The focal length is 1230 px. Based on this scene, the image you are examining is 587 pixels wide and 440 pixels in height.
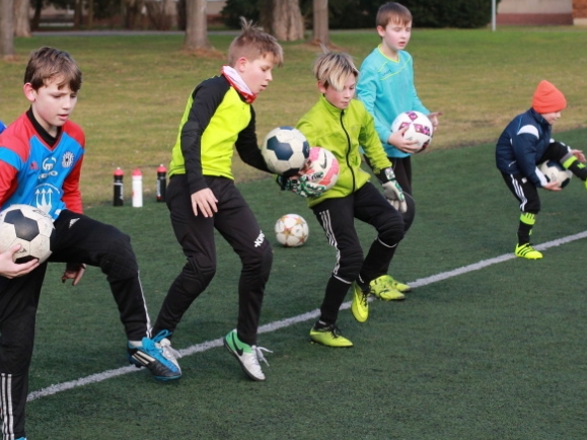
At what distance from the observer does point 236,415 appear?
6366mm

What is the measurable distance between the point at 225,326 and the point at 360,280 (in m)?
0.95

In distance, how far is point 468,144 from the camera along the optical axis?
748 inches

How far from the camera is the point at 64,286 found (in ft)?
30.2

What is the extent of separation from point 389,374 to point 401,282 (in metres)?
2.54

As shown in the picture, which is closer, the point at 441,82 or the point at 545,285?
the point at 545,285

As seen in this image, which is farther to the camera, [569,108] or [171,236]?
[569,108]

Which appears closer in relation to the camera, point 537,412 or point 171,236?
point 537,412

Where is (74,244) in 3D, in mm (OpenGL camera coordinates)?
(-1044, -120, -5806)

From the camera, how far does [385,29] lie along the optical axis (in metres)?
9.04

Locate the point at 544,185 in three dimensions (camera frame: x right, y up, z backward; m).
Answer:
(2.09, 0.30, -10.44)

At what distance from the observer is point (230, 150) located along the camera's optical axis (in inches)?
266

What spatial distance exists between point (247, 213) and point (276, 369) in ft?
3.22

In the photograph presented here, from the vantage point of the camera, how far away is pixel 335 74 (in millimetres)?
7237

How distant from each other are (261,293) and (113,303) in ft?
7.23

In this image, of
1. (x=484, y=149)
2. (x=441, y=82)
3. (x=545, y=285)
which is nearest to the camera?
(x=545, y=285)

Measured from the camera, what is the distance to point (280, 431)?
613cm

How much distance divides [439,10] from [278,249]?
4374 cm

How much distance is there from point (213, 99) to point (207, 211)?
62 cm

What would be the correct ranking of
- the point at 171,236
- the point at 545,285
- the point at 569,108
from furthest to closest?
the point at 569,108 > the point at 171,236 > the point at 545,285

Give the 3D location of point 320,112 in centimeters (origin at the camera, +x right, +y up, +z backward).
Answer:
(17, 66, -755)

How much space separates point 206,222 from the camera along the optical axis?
684 centimetres

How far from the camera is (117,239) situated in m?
5.90
